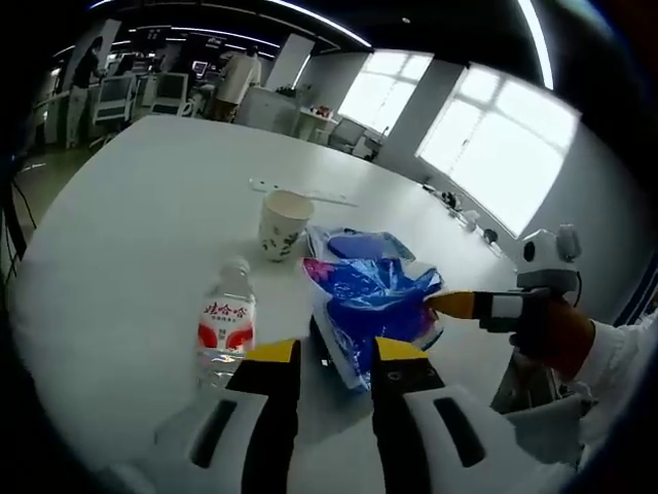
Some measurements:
If you measured the cup located at (291, 206) with a tape, what would you get along its longest side?
[A] 14.3 cm
[B] 9.2 cm
[C] 22.3 cm
[B] 9.2 cm
Can you tell whether the cup located at (291, 206) is broader than 8 cm?
[A] Yes
[B] No
[B] No
Find the distance between the blue snack bag located at (375, 301) and the cup located at (291, 206).
[A] 18.4 cm
[B] 8.3 cm
[C] 12.4 cm
[D] 5.6 cm
[A] 18.4 cm
